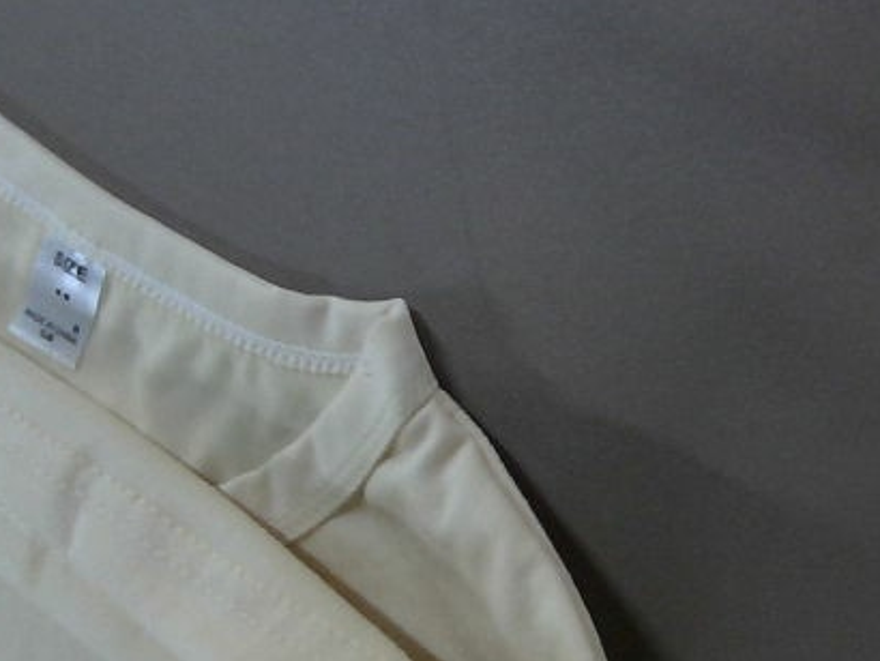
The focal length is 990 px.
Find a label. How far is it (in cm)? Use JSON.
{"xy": [54, 318], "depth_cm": 25.3}
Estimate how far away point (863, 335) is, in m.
0.186
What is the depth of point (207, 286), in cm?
23.5
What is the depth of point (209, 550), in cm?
22.1
